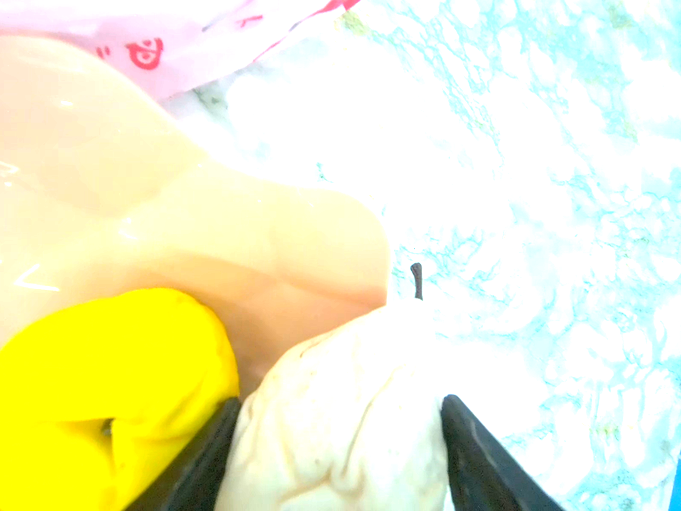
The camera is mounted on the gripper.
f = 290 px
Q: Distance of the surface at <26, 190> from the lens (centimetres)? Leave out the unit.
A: 9.0
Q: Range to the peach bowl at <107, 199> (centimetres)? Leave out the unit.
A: 9.9
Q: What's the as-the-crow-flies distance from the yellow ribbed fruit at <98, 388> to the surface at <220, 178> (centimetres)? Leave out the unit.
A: 6.6
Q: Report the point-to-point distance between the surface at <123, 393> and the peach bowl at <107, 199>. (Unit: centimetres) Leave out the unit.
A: 6.3
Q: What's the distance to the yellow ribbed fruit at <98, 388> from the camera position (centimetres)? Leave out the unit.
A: 7.3
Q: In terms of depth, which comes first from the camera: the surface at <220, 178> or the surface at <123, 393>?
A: surface at <123, 393>
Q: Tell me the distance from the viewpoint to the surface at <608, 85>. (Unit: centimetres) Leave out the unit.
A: 26.2
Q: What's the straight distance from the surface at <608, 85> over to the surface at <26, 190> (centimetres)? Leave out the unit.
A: 41.0
